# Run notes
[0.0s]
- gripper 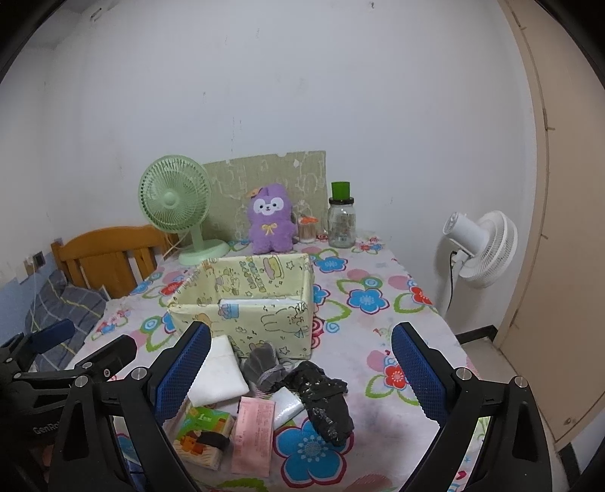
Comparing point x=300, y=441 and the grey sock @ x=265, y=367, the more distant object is the grey sock @ x=265, y=367.
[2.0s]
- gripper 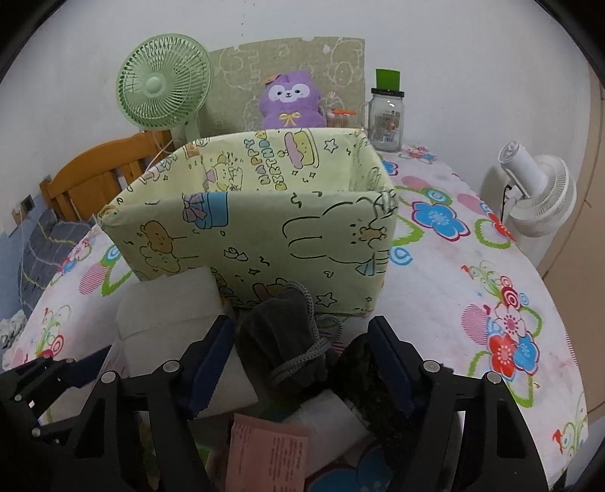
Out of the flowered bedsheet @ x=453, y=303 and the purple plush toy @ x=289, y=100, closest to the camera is the flowered bedsheet.
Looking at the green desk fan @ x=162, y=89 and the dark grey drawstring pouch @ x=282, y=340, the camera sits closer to the dark grey drawstring pouch.
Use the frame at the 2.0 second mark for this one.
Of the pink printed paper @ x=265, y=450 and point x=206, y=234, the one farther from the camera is point x=206, y=234.
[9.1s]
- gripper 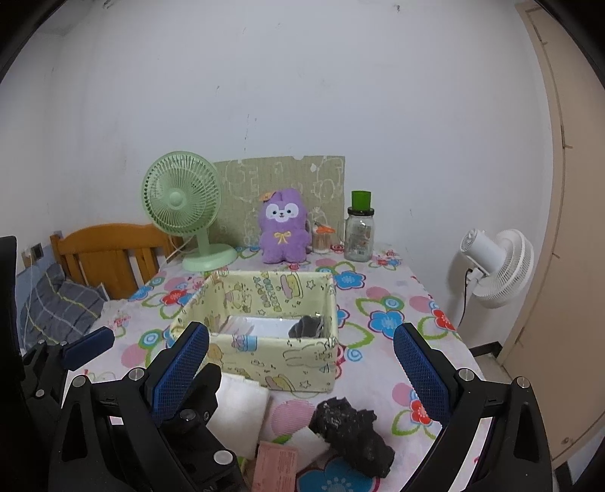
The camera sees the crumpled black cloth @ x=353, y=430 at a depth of 0.179 m.
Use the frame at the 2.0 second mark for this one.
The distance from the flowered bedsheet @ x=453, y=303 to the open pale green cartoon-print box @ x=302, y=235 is 0.144 m.
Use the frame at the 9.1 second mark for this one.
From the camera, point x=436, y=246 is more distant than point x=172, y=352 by 0.658 m.
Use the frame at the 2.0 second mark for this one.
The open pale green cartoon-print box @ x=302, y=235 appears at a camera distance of 0.112 m.
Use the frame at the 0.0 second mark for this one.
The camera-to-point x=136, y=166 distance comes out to 0.666 m.
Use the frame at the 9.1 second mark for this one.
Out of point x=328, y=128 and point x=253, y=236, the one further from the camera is point x=253, y=236.
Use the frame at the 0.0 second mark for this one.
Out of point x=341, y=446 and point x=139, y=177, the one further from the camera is point x=139, y=177.
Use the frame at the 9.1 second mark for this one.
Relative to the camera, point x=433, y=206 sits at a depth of 0.683 m.
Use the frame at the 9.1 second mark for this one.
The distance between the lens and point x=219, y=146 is 0.630 m.
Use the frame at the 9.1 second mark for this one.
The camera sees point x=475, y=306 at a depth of 0.850 m.
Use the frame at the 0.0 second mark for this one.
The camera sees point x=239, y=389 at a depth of 0.226 m.
